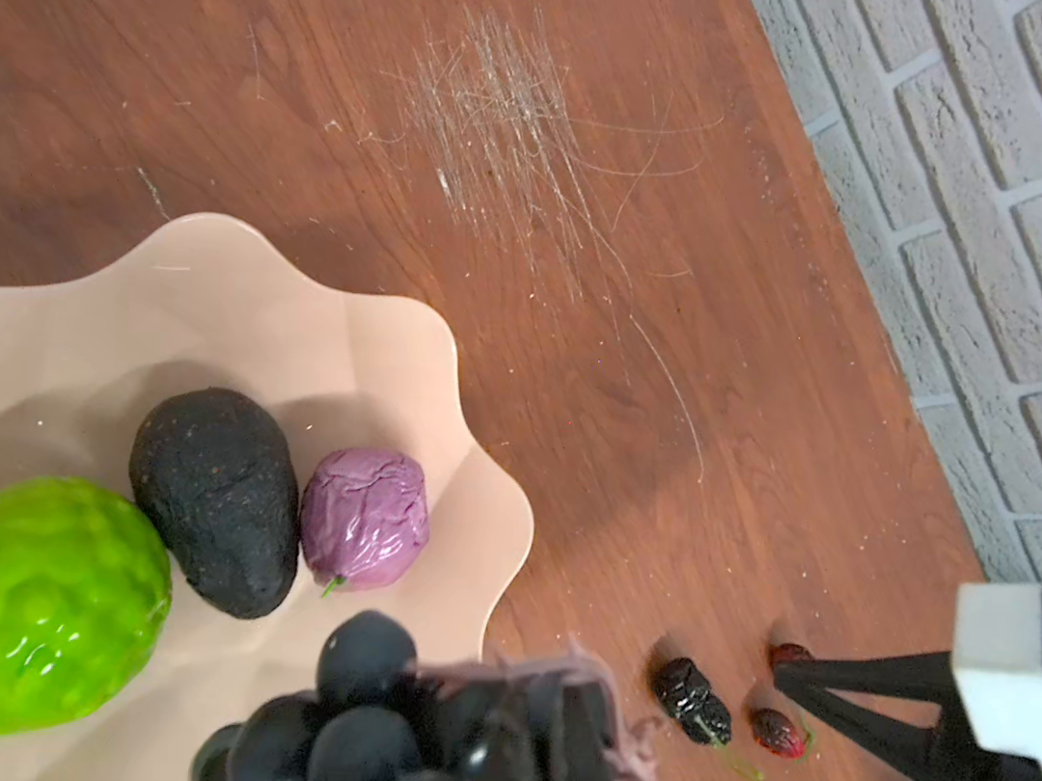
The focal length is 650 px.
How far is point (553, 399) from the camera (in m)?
0.401
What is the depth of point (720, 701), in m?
0.409
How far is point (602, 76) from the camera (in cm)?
46.9
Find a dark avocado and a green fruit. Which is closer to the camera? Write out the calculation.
Dark avocado: pixel (209, 458), depth ≈ 25.3 cm
Green fruit: pixel (36, 591), depth ≈ 20.1 cm
Depths: 20.1 < 25.3
Closer: green fruit
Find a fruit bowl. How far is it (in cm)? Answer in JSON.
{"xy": [11, 382], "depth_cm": 24.4}
